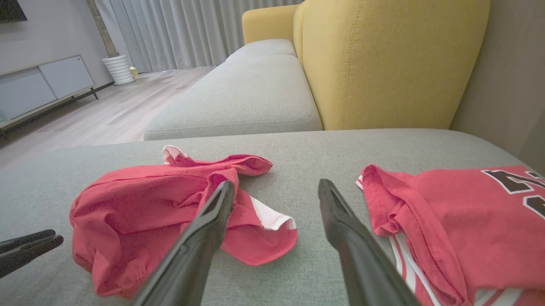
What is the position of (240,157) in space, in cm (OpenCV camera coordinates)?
(-4.5, -1.8, 28.8)

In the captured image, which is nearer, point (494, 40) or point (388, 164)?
point (388, 164)

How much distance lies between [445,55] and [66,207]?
74.4 centimetres

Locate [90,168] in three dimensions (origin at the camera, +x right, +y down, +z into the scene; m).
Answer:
(-0.347, -0.003, 0.387)

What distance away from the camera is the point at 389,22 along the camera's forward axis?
402 mm

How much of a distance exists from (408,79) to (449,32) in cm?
10.8

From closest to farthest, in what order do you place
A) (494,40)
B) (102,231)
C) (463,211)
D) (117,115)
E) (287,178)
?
1. (102,231)
2. (463,211)
3. (287,178)
4. (494,40)
5. (117,115)

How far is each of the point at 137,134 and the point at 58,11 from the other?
2.43 meters

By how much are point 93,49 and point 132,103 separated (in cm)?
155.0

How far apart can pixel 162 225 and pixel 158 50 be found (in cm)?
428.2

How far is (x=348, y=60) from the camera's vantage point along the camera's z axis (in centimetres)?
46.4

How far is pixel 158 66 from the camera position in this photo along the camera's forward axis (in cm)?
361.0

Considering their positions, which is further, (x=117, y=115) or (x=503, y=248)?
(x=117, y=115)

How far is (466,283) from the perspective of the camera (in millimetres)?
154

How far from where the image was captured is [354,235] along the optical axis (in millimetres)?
75

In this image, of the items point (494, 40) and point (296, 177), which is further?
point (494, 40)

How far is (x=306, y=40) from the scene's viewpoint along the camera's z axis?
1.08 metres

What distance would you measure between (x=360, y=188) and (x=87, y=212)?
285mm

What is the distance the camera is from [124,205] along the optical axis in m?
0.18

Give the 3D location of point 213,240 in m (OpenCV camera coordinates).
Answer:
(-0.023, 0.028, 0.082)

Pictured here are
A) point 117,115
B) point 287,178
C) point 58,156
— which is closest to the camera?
point 287,178

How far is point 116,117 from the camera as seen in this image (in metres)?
1.83

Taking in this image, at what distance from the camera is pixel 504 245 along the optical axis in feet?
0.57
